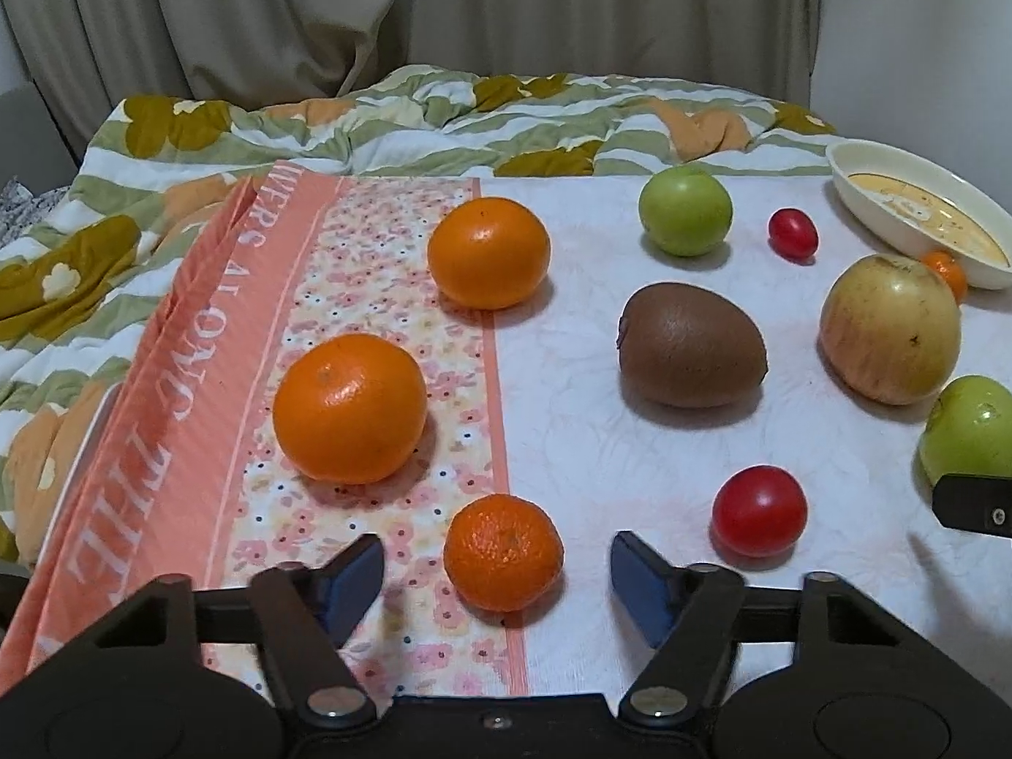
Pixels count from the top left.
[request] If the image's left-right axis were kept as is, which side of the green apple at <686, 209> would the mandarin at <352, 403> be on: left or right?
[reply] left
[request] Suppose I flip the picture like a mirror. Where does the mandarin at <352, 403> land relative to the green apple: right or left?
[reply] right
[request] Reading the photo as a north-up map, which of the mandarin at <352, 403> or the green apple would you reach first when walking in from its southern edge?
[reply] the mandarin
